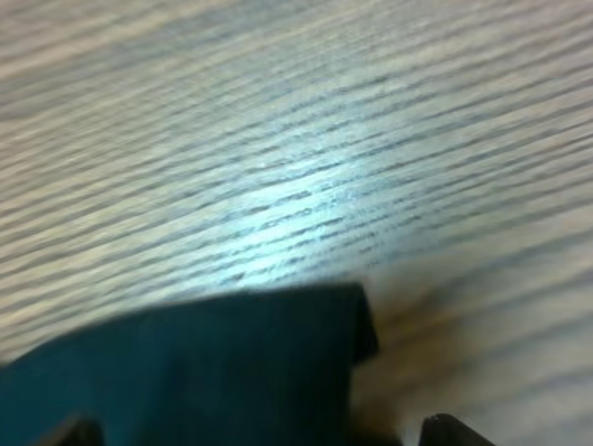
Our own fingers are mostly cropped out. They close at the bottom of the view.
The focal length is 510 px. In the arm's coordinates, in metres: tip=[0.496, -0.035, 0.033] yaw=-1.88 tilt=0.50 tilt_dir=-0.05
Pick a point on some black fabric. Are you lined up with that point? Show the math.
Black fabric: pixel (210, 379)
Going straight down, the gripper lands at: (280, 395)
Error right in the image ≈ -0.019 m
Error up in the image ≈ 0.003 m
Image right, in the arm's axes = (cos(yaw), sin(yaw)) = (cos(-1.88), sin(-1.88)) = (-0.304, -0.953)
Image up, in the arm's axes = (-sin(yaw), cos(yaw)) = (0.953, -0.304)
Move = error right × image right + error up × image up = -0.019 × (-0.304, -0.953) + 0.003 × (0.953, -0.304) = (0.009, 0.017) m
Goal = tip + move = (0.496, -0.035) + (0.009, 0.017) = (0.505, -0.018) m
Length of the move = √(0.009² + 0.017²) = 0.019 m
Lined up (within 0.02 m)? 0.019 < 0.02, so yes
